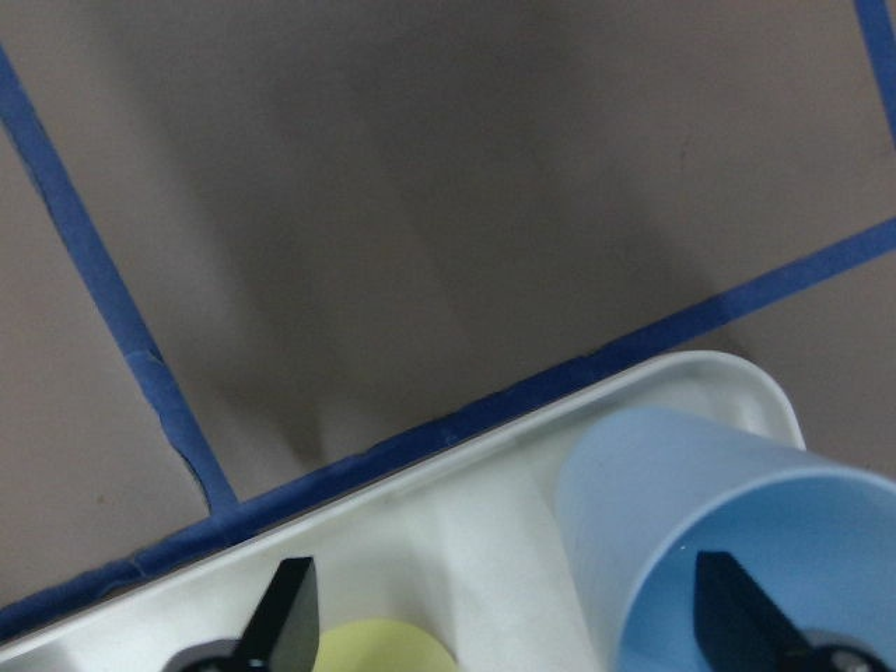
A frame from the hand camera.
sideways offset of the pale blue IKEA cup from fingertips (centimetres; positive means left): -3.8
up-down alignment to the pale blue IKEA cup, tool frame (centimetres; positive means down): -2.2
